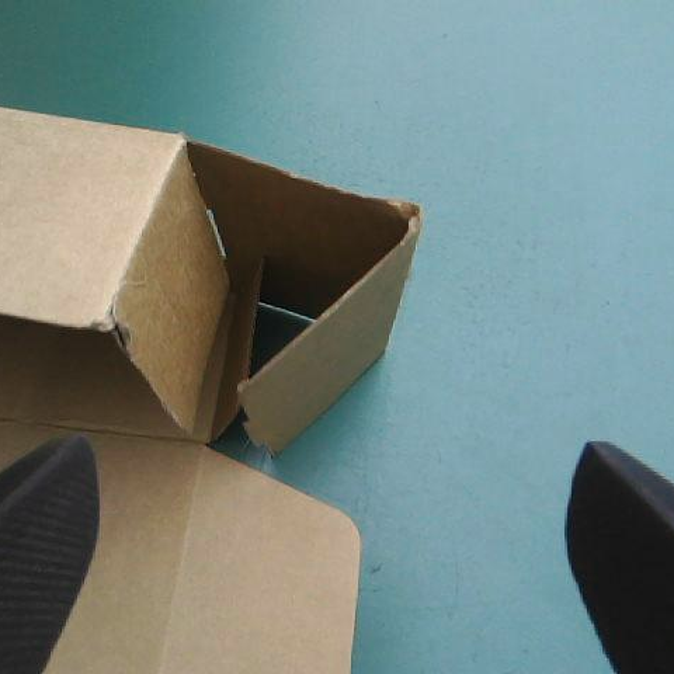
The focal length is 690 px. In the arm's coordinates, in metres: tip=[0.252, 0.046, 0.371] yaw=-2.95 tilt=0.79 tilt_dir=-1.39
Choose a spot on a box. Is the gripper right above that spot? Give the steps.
Box: pixel (77, 270)
Going straight down, the gripper lands at: (318, 580)
Offset right in the picture ≈ -0.093 m
Offset up in the picture ≈ 0.095 m
Picture right, in the arm's axes = (cos(yaw), sin(yaw)) = (cos(-2.95), sin(-2.95)) = (-0.982, -0.190)
Picture up, in the arm's axes = (-sin(yaw), cos(yaw)) = (0.190, -0.982)
Move = offset right × picture right + offset up × picture up = -0.093 × (-0.982, -0.190) + 0.095 × (0.190, -0.982) = (0.109, -0.076) m
Target = tip + move = (0.252, 0.046) + (0.109, -0.076) = (0.361, -0.030) m
Distance to move = √(0.109² + (-0.076)²) = 0.133 m
Lined up (within 0.02 m)? 0.133 ≥ 0.02, so no
